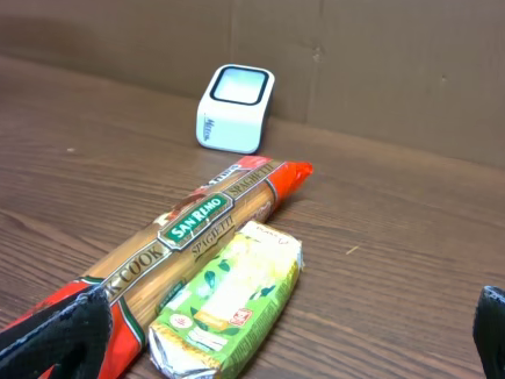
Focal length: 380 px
**Question:** How far do I need to slide sideways to line up with the green snack packet at (213, 324)?
**Answer:** 5.2 cm left

**Question:** Advance the TCP 20 cm along its approach direction: would it remain short of the green snack packet at (213, 324)? Reply YES or NO.
**Answer:** NO

